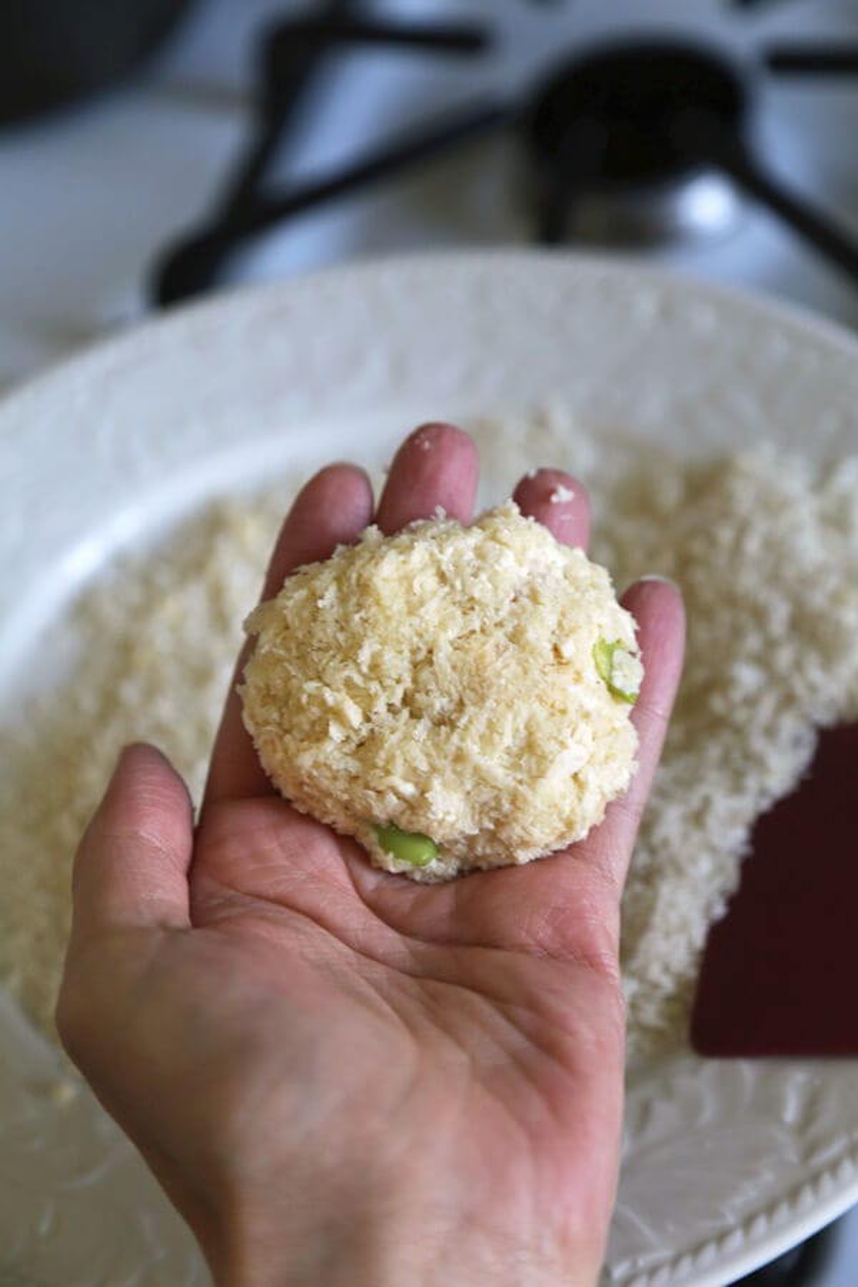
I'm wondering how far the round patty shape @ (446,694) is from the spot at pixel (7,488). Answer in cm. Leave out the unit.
19.6
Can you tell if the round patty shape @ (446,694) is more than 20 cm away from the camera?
yes
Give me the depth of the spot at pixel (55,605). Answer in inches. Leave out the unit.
22.8
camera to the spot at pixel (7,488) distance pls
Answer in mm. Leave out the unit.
592
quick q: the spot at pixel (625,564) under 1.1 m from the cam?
yes
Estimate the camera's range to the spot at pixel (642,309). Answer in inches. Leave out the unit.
24.1
